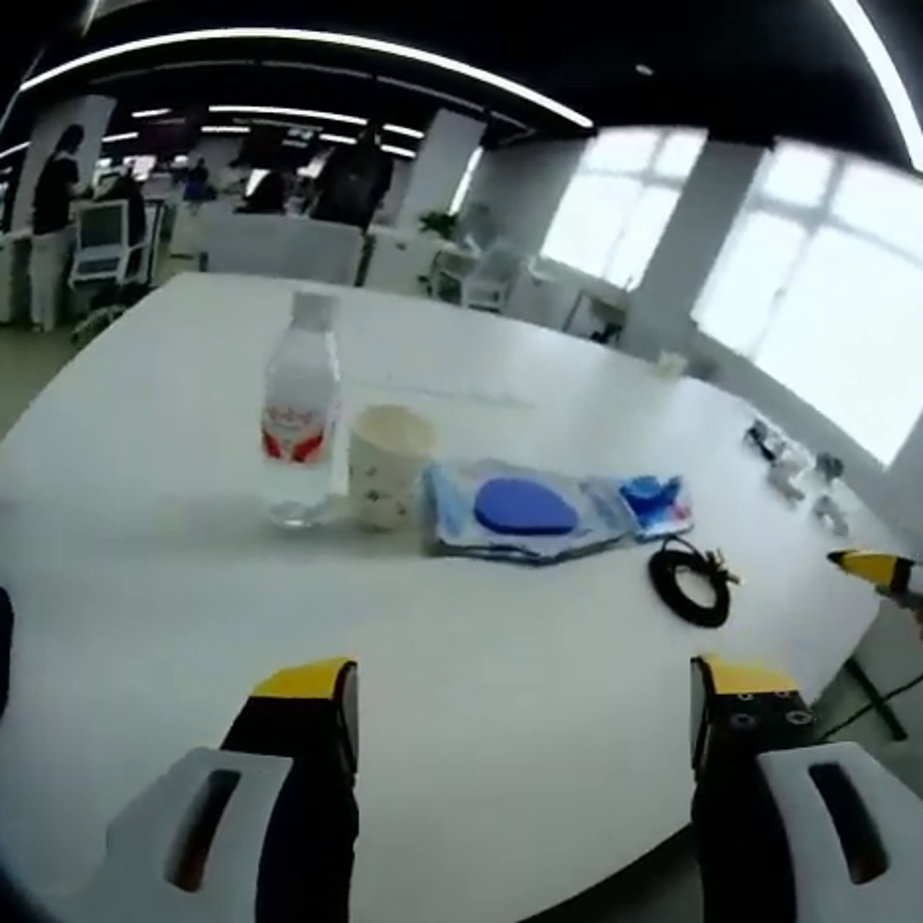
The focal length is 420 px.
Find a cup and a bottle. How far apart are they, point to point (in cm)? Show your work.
Cup: at (393, 438), depth: about 30.6 cm
Bottle: at (300, 379), depth: about 22.8 cm
Difference across the image: about 5.0 cm
Depth difference = 30.6 - 22.8 = 7.8 cm
Straight-line distance = sqrt(difference across the image^2 + depth difference^2) = sqrt(5.0^2 + 7.8^2) = 9.3 cm
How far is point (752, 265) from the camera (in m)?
2.204
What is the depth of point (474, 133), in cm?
403.4
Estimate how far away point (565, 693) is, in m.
0.264
